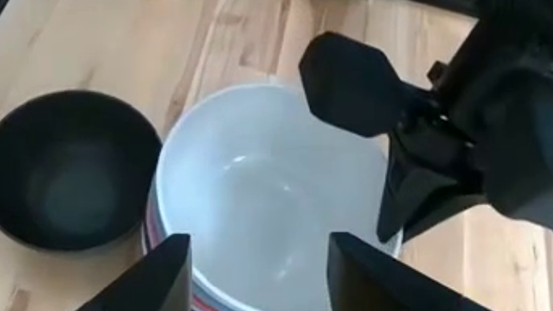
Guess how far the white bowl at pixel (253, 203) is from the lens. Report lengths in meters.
I'd say 0.367 m.
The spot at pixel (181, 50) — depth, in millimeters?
It's roughly 593 mm from the lens.
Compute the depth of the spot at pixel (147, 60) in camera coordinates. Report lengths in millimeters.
Roughly 576 mm.
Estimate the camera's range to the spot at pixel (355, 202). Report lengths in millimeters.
The depth is 346 mm.
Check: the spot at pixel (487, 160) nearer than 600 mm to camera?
Yep.
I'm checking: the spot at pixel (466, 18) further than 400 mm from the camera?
Yep.
